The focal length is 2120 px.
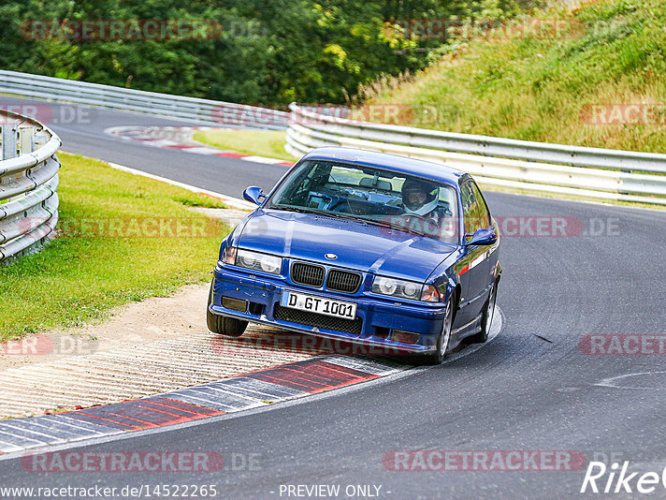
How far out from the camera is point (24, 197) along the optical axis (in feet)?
73.7

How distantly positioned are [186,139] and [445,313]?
4461 centimetres

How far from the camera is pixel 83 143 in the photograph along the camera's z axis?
165 feet

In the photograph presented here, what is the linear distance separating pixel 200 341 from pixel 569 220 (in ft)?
63.4

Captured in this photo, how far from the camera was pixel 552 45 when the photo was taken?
65.6m

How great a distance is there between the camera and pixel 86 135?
180ft

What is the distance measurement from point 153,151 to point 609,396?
35648mm

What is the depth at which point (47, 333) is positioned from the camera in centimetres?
1698

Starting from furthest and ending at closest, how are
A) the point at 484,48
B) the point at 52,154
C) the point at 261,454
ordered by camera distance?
the point at 484,48 > the point at 52,154 > the point at 261,454

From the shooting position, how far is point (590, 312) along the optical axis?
22.1m

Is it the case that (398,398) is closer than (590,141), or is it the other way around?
(398,398)

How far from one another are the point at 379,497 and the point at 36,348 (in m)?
6.08

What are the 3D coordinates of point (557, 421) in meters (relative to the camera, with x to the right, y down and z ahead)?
(1.46, 1.12, 13.79)

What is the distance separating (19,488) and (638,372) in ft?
26.1

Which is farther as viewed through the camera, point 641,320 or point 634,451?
point 641,320

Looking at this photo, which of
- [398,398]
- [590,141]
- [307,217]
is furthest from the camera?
[590,141]

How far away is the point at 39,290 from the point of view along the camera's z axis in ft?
64.6

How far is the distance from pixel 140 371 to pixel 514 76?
4754 cm

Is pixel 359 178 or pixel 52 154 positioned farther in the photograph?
pixel 52 154

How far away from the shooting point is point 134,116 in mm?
70866

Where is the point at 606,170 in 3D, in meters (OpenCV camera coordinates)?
(5.62, -1.62, 43.60)

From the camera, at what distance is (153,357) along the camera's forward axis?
16139 mm

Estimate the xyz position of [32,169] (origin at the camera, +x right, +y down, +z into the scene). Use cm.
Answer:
(-331, -88, 2337)
